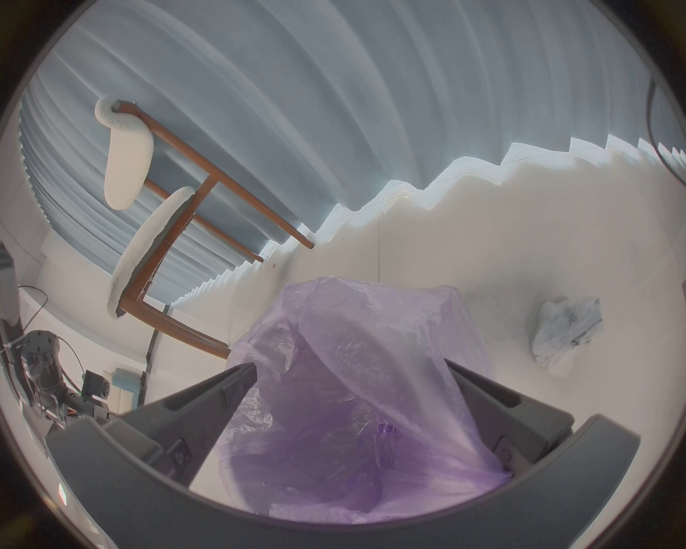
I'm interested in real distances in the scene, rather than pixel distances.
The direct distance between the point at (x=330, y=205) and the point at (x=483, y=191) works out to 19.5 inches.
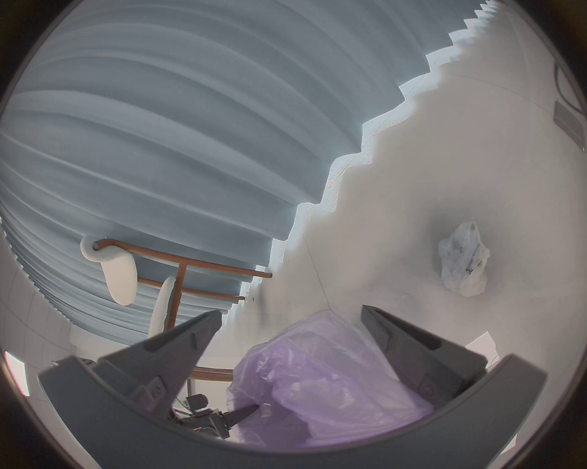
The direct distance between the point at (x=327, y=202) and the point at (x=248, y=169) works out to 12.2 inches.
